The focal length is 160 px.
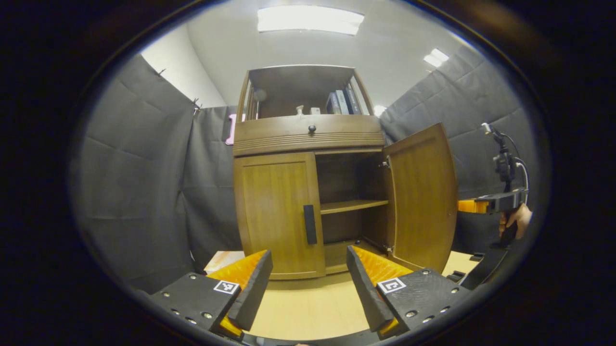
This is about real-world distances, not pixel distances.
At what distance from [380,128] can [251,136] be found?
0.516 metres

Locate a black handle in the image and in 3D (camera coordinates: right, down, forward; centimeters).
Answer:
(310, 225), at (1.0, 18.1, 46.3)

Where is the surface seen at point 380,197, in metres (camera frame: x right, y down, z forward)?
(0.333, 0.116, 0.636)

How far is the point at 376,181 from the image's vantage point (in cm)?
66.6

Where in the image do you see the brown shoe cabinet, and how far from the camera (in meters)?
(308, 134), 0.539 meters

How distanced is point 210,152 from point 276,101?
2.362 feet

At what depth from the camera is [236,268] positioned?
0.337 feet

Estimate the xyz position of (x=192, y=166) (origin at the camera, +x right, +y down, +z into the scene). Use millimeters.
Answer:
(-917, -75, 988)

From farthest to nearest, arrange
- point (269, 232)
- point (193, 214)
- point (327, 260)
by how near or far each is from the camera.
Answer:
point (193, 214)
point (327, 260)
point (269, 232)

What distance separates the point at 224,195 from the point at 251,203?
741 millimetres

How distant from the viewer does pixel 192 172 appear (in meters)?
0.976

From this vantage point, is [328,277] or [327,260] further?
[327,260]

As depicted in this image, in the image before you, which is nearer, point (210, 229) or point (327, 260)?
point (327, 260)

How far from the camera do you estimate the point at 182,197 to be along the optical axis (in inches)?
33.95

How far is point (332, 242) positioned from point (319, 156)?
621 mm

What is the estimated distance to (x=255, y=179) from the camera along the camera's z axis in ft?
1.597

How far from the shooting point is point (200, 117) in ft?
3.738

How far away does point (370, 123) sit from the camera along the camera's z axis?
56.8cm

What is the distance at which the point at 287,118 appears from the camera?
54.9cm
